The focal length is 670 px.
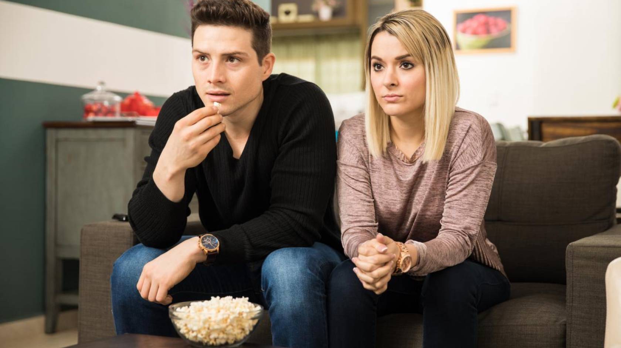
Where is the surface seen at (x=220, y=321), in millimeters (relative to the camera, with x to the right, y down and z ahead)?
(-142, 232, 1052)

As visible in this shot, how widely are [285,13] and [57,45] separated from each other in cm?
561

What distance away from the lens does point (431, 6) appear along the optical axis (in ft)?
23.6

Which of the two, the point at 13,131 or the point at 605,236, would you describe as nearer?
the point at 605,236

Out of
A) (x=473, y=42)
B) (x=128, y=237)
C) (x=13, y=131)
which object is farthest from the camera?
(x=473, y=42)

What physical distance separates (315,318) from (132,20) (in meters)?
2.51

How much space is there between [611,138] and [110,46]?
2.38m

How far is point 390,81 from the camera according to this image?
1.62 meters

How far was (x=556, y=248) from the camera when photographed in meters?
2.04

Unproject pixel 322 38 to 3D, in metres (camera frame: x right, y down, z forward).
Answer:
(0.16, -1.78, 8.79)

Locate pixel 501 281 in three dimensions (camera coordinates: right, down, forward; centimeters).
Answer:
(47, 27, 166)

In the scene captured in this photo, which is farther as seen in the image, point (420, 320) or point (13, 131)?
point (13, 131)

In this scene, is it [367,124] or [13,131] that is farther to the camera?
[13,131]

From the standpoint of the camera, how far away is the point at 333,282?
1.53 meters

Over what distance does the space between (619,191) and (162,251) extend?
252cm

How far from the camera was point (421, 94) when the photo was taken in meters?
1.65

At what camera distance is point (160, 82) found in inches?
147

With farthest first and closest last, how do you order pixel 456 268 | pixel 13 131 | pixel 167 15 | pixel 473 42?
pixel 473 42 > pixel 167 15 > pixel 13 131 > pixel 456 268

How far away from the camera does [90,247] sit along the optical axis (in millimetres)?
1937

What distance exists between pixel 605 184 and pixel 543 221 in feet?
0.69

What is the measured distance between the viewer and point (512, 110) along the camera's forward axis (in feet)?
22.2

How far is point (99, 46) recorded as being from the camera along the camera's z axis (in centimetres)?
328

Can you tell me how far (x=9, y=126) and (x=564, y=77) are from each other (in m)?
5.21
